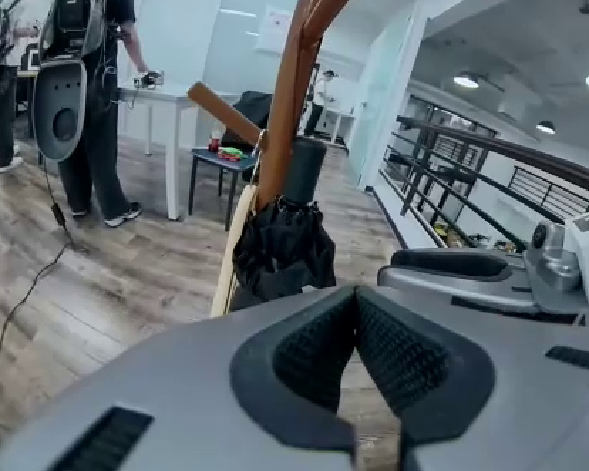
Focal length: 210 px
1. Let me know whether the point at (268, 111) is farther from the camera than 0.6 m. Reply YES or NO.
YES
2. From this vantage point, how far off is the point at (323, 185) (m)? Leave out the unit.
2.48
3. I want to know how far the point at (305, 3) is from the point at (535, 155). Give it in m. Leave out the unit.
1.20
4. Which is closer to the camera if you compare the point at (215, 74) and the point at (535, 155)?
point at (535, 155)
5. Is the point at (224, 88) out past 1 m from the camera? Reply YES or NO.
YES
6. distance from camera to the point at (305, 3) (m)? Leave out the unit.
0.13
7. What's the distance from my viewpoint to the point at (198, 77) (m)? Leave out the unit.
2.02
